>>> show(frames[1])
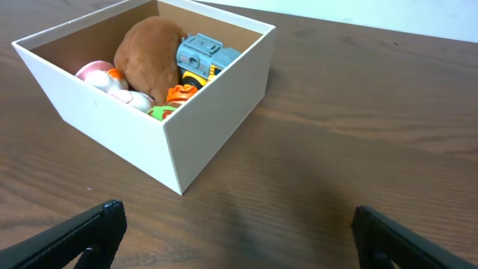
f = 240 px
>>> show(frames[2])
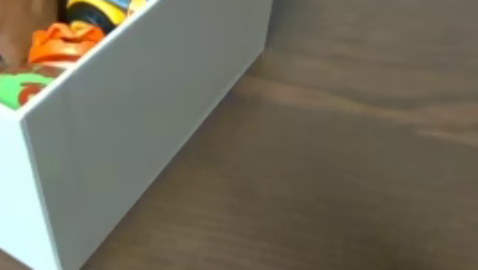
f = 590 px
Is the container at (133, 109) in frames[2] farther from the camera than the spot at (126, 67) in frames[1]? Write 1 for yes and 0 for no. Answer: 0
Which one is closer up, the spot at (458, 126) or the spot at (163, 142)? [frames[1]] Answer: the spot at (163, 142)
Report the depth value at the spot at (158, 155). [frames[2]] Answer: approximately 10.6 inches
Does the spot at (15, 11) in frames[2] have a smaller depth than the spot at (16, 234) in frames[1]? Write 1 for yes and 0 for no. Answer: 0
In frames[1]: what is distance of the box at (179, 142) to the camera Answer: approximately 7.6 inches
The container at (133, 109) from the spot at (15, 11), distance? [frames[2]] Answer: approximately 4.0 inches
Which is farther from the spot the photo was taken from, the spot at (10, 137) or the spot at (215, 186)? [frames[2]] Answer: the spot at (215, 186)
